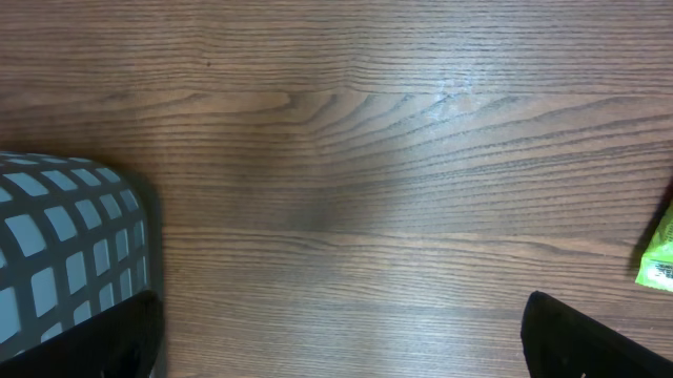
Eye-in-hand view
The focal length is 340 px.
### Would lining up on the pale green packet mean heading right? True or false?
true

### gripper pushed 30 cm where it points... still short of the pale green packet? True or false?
false

